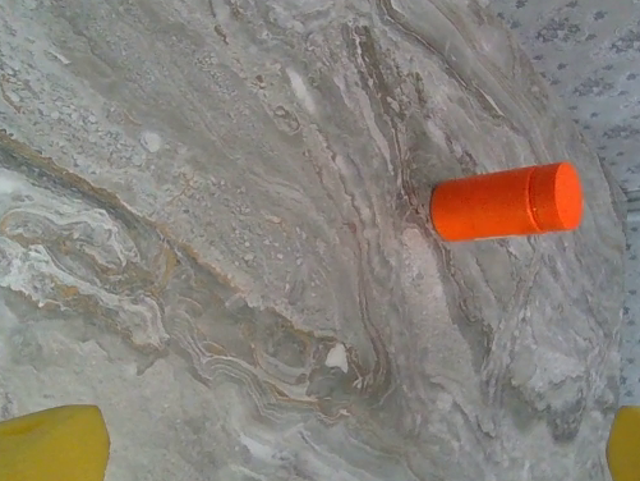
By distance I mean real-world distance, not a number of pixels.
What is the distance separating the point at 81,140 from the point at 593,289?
2.177ft

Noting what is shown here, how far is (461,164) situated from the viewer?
1.521 ft

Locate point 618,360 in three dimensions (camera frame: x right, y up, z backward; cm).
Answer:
(44.7, -17.9, -71.8)

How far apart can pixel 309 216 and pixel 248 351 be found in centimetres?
9.5

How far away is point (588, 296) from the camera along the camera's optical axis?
65.4cm

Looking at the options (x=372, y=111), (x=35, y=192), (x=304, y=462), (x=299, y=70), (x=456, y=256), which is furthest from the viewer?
(x=456, y=256)

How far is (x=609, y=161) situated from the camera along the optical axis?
0.78 metres

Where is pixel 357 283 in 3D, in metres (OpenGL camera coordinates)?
(0.027, -0.030, -0.356)

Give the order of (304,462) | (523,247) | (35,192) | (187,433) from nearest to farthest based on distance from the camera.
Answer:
1. (35,192)
2. (187,433)
3. (304,462)
4. (523,247)

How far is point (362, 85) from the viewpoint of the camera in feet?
1.24

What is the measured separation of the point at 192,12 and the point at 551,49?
48.3 cm

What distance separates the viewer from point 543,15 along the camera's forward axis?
55.4 cm

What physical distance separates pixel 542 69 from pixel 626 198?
359 millimetres

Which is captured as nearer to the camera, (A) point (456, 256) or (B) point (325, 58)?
(B) point (325, 58)

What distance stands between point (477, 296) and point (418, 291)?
0.09 meters

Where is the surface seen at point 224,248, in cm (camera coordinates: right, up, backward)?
(-5.4, -0.5, -28.7)

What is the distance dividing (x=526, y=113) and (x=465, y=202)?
0.24m

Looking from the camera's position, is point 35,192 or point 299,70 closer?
point 35,192

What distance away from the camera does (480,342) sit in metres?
0.46

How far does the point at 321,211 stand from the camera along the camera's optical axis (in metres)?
0.34

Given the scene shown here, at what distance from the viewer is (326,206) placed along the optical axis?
0.34m

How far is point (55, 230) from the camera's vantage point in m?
0.23
